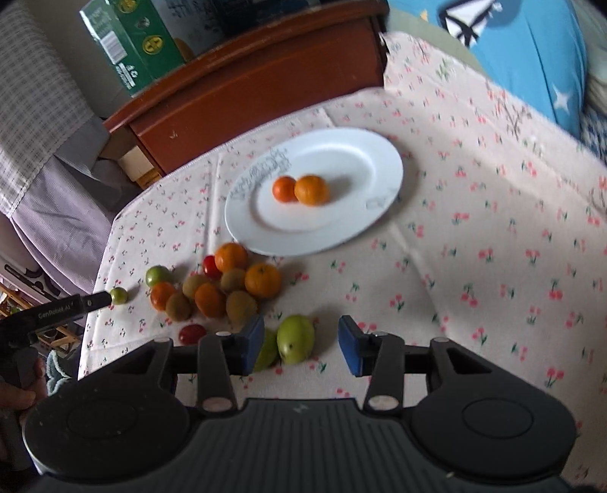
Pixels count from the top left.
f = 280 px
- the green fruit at <296, 331> real width: 0.027 meters
- camera proximity the green fruit at <296, 331> vs the green carton at <146, 58>: The green fruit
